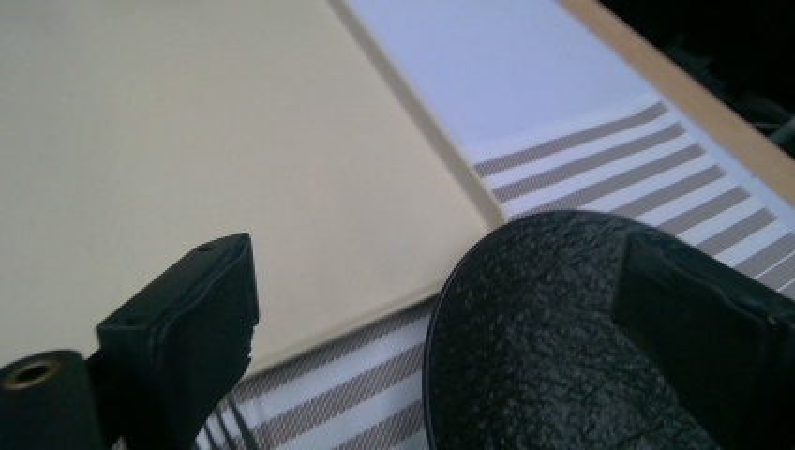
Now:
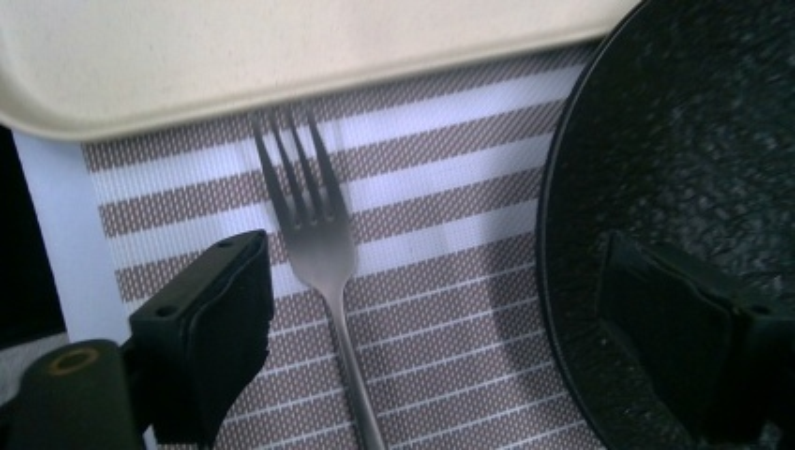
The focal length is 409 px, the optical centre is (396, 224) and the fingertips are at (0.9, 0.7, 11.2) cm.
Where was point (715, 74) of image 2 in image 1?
[523, 298]
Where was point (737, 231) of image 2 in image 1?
[594, 407]
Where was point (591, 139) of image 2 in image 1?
[453, 365]
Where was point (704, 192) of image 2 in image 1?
[555, 382]
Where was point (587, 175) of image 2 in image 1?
[459, 393]
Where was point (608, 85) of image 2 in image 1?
[452, 324]
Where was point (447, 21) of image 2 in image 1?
[327, 307]
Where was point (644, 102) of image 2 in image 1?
[482, 329]
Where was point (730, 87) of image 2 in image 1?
[538, 304]
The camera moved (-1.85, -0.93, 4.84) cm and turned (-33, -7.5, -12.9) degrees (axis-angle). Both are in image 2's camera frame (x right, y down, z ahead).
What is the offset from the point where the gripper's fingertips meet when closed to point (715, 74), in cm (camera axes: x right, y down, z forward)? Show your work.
Same point in image 1: (523, 298)
Lens distortion: small
Corrected for the turn = (523, 298) rotated by (33, 7.5, 12.9) degrees = (599, 90)
Shift in x = 599 − 715 = -116 px
Pixels from centre = 599 − 396 = 203 px
Depth = (focal length × move right − pixels from centre × move ahead) / shift = (409 × (-1.85) − 203 × 4.84) / (-116) = (-756.65 − 982.52) / (-116) = -1739.17 / (-116) = 15.0 cm
Right of the camera = (x − centre x) × depth / focal length = (715 − 396) × 15.0 / 409 = 11.7 cm
Down from the camera = (y − centre y) × depth / focal length = (74 − 224) × 15.0 / 409 = -5.5 cm
From the fingertips = (right, down, depth) − fingertips = (11.7, -5.5, 15.0) − (0.9, 0.7, 11.2) = (10.8, -6.2, 3.8) cm
Between the fingers? no
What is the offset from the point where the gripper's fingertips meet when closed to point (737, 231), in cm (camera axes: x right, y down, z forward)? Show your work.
Same point in image 1: (594, 407)
Lens distortion: small
Corrected for the turn = (594, 407) rotated by (33, 7.5, 12.9) degrees = (620, 208)
Shift in x = 620 − 737 = -117 px
Pixels from centre = 620 − 396 = 224 px
Depth = (focal length × move right − pixels from centre × move ahead) / shift = (409 × (-1.85) − 224 × 4.84) / (-117) = (-756.65 − 1084.16) / (-117) = -1840.81 / (-117) = 15.7 cm
Right of the camera = (x − centre x) × depth / focal length = (737 − 396) × 15.7 / 409 = 13.1 cm
Down from the camera = (y − centre y) × depth / focal length = (231 − 224) × 15.7 / 409 = 0.3 cm
From the fingertips = (right, down, depth) − fingertips = (13.1, 0.3, 15.7) − (0.9, 0.7, 11.2) = (12.2, -0.4, 4.5) cm
Between the fingers? no
